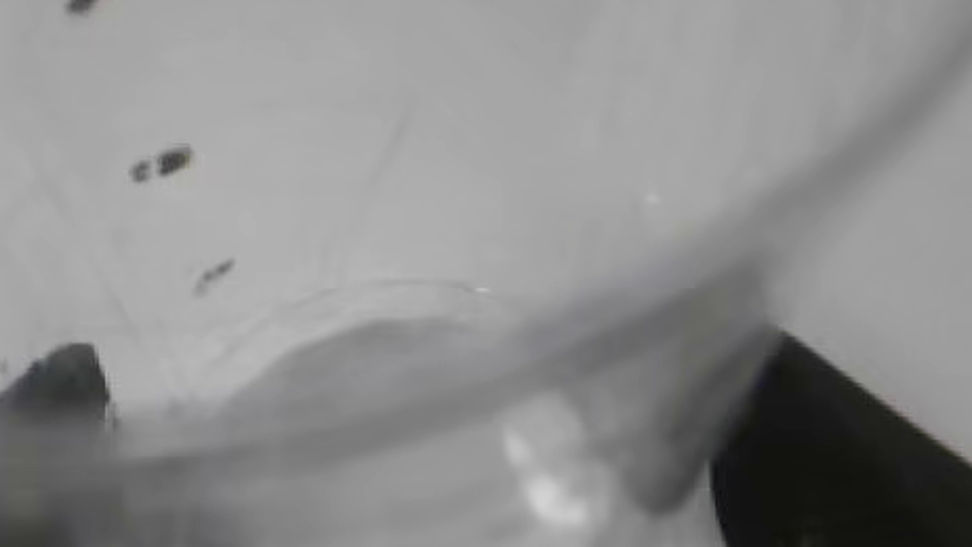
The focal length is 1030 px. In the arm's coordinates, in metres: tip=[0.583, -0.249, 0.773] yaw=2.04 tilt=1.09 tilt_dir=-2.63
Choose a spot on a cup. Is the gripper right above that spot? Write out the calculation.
Cup: at (383, 169)
Where the gripper would land: (421, 444)
Gap right in the image: about -0.005 m
Gap up in the image: about 0.043 m
Image right, in the arm's axes = (cos(yaw), sin(yaw)) = (cos(2.04), sin(2.04)) = (-0.452, 0.892)
Image up, in the arm's axes = (-sin(yaw), cos(yaw)) = (-0.892, -0.452)
Move = gap right * image right + gap up * image up = -0.005 * (-0.452, 0.892) + 0.043 * (-0.892, -0.452) = (-0.036, -0.024) m
Goal = tip + move = (0.583, -0.249) + (-0.036, -0.024) = (0.547, -0.273) m
Distance to move = sqrt((-0.036)^2 + (-0.024)^2) = 0.043 m
Lined up (within 0.02 m)? 0.043 >= 0.02, so no
